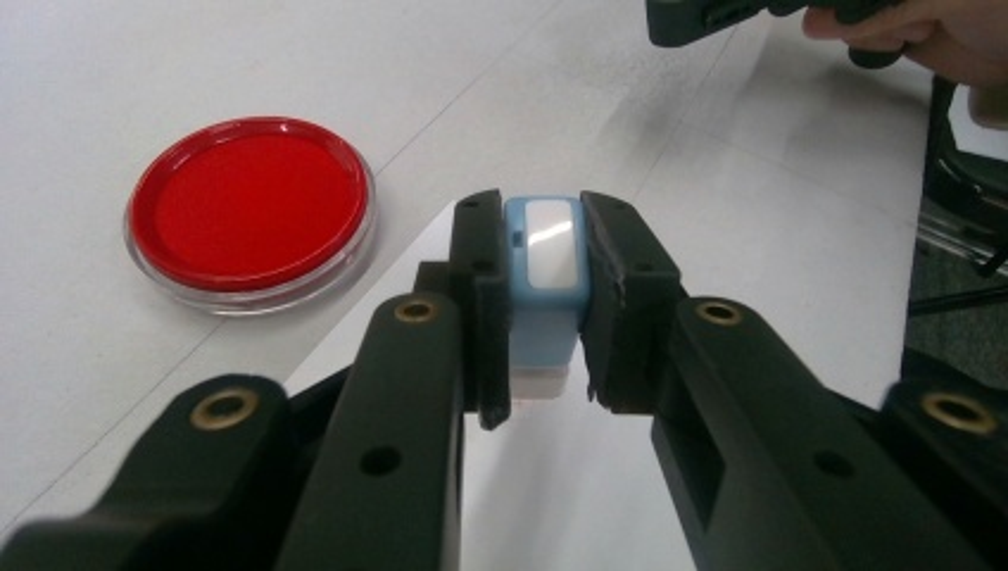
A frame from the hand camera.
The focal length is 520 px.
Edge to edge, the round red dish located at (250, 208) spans 8 cm.
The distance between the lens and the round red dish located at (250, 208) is 17 cm.
